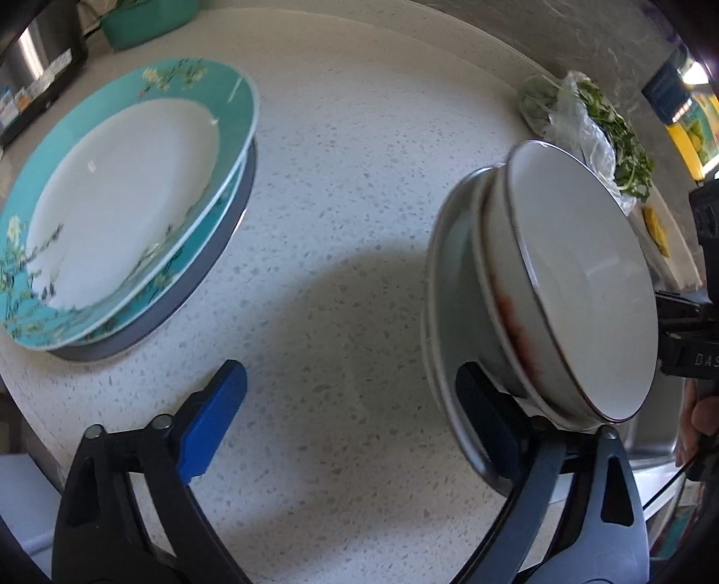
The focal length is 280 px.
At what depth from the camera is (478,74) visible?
0.288m

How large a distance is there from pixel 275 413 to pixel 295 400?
0.013 metres

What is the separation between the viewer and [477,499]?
0.130m

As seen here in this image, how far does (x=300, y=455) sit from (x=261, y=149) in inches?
7.69

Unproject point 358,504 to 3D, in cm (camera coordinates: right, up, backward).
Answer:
(0.4, -11.4, -12.0)

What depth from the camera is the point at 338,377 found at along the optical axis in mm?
140

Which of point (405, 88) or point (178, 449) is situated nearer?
point (178, 449)

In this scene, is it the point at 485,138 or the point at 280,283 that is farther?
the point at 485,138

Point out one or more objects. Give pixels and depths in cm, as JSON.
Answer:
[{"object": "speckled counter", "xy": [360, 189], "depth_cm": 18.2}]

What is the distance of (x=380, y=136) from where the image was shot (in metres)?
0.202

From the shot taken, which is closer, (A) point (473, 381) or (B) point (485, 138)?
(A) point (473, 381)

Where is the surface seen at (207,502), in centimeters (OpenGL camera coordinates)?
(-7.7, -11.1, -10.4)

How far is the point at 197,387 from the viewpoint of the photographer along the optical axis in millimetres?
124

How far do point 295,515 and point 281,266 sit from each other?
0.460 feet

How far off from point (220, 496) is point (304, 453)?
0.179 ft

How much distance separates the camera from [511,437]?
0.216 feet

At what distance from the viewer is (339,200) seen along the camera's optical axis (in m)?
0.176

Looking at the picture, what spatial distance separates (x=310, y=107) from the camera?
19.5cm
